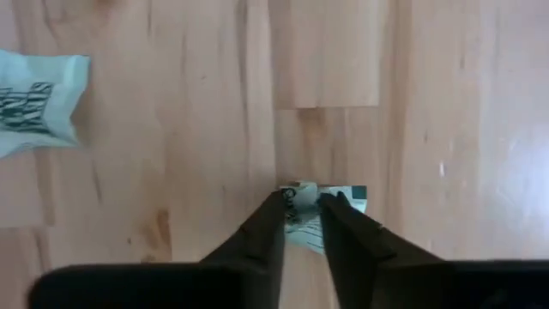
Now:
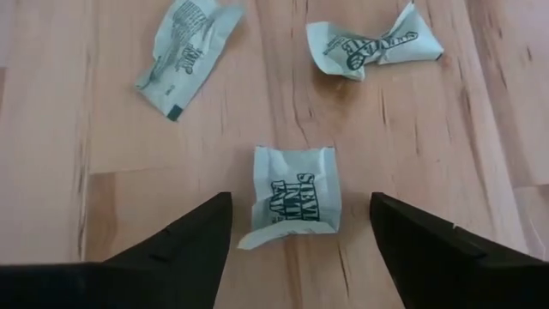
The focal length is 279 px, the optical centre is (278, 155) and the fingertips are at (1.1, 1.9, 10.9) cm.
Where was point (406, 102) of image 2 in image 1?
[175, 9]
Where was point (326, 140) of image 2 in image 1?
[82, 46]
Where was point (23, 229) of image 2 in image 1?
out of view
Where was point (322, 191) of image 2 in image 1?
[55, 104]
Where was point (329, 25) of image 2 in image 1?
out of view
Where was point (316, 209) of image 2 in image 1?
[41, 120]
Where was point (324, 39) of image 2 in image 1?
out of view
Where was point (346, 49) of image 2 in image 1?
out of view
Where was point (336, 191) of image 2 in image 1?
[72, 105]
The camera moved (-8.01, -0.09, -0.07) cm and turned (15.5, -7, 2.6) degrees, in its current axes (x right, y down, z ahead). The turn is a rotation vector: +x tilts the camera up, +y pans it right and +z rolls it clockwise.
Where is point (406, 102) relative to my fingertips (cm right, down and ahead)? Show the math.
In image 1: (175, 9)
Lens distortion: small
Without the rotation = (175, 9) rotated by (-15.5, 7, -2.6) degrees = (216, 102)
Shift in x = 216 - 406 = -190 px
Pixels from centre = 216 - 278 = -62 px
Depth = (focal length * move right - pixels from centre * move ahead) / shift = (279 * (-8.01) - (-62) * (-0.07)) / (-190) = (-2234.79 - 4.34) / (-190) = -2239.13 / (-190) = 11.8 cm
Right of the camera = (x - centre x) * depth / focal length = (406 - 278) * 11.8 / 279 = 5.4 cm
Down from the camera = (y - centre y) * depth / focal length = (102 - 155) * 11.8 / 279 = -2.2 cm
Offset = (right, down, depth) - fingertips = (5.4, -2.2, 11.8) - (1.1, 1.9, 10.9) = (4.3, -4.1, 0.9) cm
If I closed now, would that point be between the fingertips? no
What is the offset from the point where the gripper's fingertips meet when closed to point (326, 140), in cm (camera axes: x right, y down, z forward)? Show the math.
In image 1: (82, 46)
Lens distortion: small
Without the rotation = (82, 46) rotated by (-15.5, 7, -2.6) degrees = (136, 138)
Shift in x = 136 - 326 = -190 px
Pixels from centre = 136 - 278 = -142 px
Depth = (focal length * move right - pixels from centre * move ahead) / shift = (279 * (-8.01) - (-142) * (-0.07)) / (-190) = (-2234.79 - 9.94) / (-190) = -2244.73 / (-190) = 11.8 cm
Right of the camera = (x - centre x) * depth / focal length = (326 - 278) * 11.8 / 279 = 2.0 cm
Down from the camera = (y - centre y) * depth / focal length = (140 - 155) * 11.8 / 279 = -0.6 cm
Offset = (right, down, depth) - fingertips = (2.0, -0.6, 11.8) - (1.1, 1.9, 10.9) = (0.9, -2.5, 0.9) cm
If I closed now, would that point be between the fingertips? no
